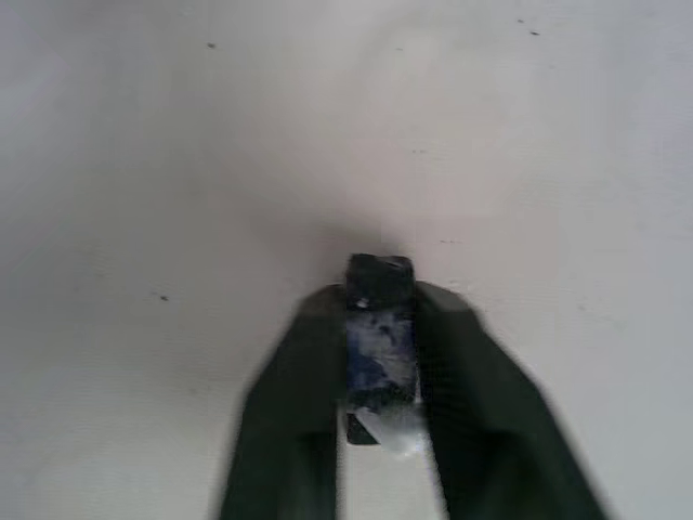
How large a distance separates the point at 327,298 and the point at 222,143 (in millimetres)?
45

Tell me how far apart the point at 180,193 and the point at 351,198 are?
0.041 meters

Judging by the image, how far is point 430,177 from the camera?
104 mm

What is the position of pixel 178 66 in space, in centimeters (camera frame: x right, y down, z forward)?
(-3.7, -4.5, 9.8)

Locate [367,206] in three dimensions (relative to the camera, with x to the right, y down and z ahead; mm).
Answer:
(7, -13, 103)

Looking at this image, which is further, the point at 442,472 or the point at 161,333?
the point at 161,333

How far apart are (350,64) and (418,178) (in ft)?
0.104

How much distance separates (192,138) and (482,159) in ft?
0.232

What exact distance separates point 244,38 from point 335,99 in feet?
0.083

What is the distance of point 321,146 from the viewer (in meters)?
0.101

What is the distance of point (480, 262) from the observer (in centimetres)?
10.8

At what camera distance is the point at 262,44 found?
9.8 cm

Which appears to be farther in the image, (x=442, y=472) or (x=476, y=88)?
(x=476, y=88)

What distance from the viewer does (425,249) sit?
0.349ft

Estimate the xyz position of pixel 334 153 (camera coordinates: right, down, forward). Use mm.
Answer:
(-1, -26, 101)

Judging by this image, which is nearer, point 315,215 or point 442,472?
point 442,472

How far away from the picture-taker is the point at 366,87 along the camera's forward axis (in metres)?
0.101

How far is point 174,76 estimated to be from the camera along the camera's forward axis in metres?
0.098

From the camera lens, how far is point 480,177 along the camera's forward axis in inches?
4.14

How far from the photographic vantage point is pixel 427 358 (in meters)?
0.080
